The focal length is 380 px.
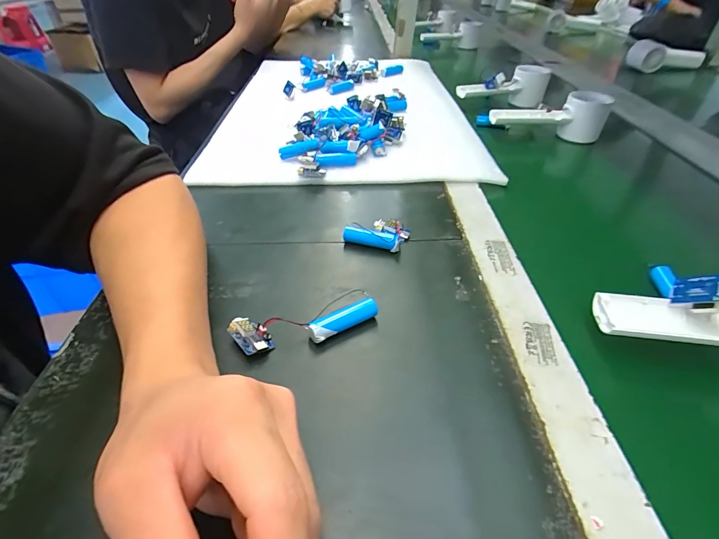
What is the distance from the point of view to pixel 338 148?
453 millimetres

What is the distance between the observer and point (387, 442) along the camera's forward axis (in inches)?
8.28

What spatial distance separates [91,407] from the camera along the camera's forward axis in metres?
0.222

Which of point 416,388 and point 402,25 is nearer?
point 416,388

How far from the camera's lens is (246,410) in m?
0.132

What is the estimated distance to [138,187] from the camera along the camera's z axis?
0.276 meters

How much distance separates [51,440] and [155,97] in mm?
803

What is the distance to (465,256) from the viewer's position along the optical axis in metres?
0.332

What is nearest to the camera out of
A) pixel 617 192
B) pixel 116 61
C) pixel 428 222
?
pixel 428 222

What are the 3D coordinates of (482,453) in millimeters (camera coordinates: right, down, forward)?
(66, 99, 204)

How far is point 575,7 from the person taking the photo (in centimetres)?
216.9

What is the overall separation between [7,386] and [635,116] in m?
0.851

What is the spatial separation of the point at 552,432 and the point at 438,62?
3.807ft

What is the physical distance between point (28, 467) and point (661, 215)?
2.375 ft

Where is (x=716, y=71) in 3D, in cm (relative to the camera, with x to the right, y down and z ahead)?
(83.4, -46.3, 88.8)

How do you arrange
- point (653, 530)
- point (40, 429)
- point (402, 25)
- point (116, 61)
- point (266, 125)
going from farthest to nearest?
point (266, 125) > point (402, 25) > point (116, 61) > point (40, 429) > point (653, 530)

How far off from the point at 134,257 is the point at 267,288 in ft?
0.310

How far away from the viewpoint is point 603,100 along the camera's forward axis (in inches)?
20.38

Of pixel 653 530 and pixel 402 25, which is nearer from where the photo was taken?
pixel 653 530

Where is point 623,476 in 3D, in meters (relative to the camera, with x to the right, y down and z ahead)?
(0.134, 0.105, 0.193)

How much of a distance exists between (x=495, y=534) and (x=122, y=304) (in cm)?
24.1

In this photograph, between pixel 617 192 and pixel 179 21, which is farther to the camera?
pixel 179 21

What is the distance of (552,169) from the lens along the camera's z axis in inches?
23.11
